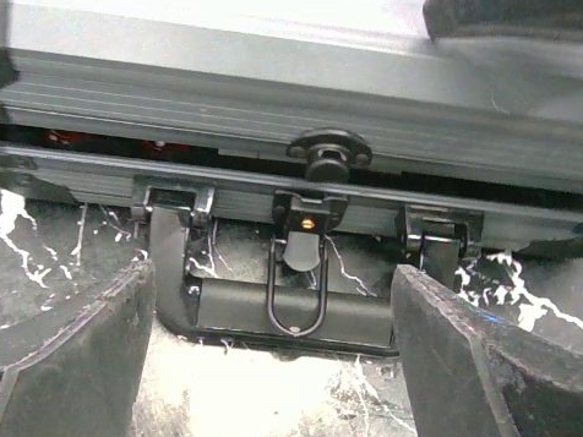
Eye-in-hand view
Input: teleop check: sideways distance from claw to the handle seen at x=284, y=309 (centimeters)?
Output: 0.5 to the right
Input: Determine the axial distance between the fingertips and the handle seen at x=284, y=309. (Unit: centimeters) Digits only.
Output: 3.6
